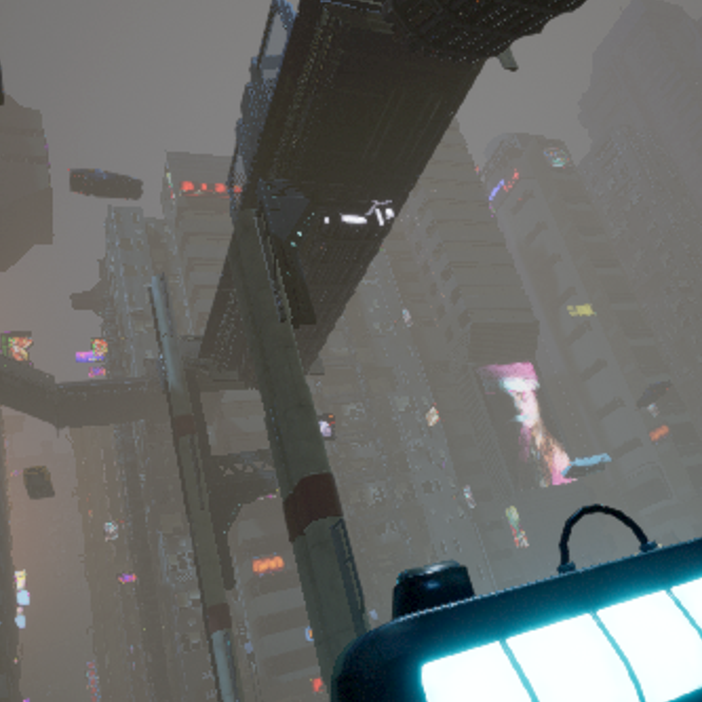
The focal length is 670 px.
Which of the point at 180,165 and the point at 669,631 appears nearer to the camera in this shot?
the point at 669,631

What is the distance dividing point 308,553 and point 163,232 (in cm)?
5792

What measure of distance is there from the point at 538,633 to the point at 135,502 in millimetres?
57148

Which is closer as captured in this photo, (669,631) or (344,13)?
(669,631)

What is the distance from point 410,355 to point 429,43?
5593cm

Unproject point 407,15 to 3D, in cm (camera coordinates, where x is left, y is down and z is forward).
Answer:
(-138, -752, 1590)

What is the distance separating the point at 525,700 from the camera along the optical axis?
4.73 ft

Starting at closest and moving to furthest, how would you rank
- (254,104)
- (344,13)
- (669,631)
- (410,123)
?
(669,631)
(344,13)
(410,123)
(254,104)

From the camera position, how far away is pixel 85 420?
2087 inches

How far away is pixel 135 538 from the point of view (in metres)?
53.3

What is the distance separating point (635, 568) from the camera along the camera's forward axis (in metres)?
1.79

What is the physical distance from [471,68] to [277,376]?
1038 cm

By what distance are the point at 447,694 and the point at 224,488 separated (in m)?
32.2

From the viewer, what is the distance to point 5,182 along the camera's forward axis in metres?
69.9

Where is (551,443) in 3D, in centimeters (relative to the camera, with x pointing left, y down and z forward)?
(-2253, 1048, 7279)

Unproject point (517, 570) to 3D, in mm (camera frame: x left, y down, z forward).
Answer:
(-16692, 21869, 64141)

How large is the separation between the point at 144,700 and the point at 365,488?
101 feet

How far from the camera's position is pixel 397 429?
6647 centimetres

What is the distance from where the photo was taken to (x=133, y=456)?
186 ft

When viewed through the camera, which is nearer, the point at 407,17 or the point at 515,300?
the point at 407,17

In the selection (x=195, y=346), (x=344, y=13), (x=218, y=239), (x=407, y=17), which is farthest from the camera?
(x=218, y=239)

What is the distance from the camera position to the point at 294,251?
20.4 m

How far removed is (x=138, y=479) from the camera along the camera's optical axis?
55788 millimetres
